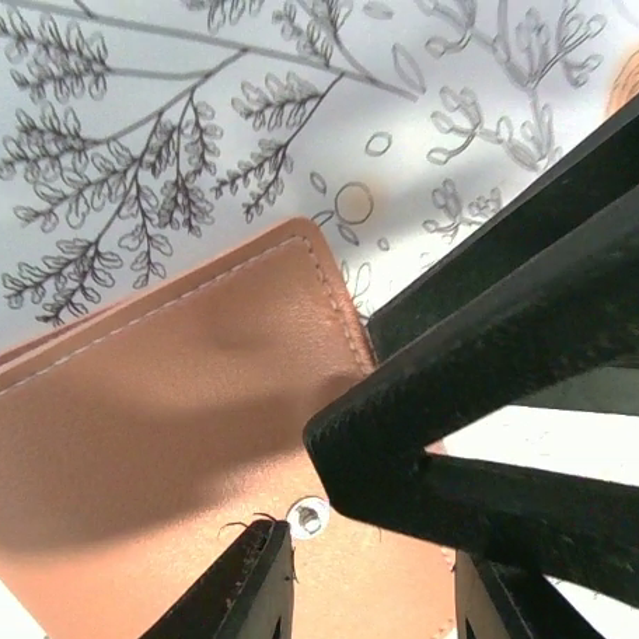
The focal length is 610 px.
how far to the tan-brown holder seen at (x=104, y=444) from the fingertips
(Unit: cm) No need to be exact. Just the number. 5
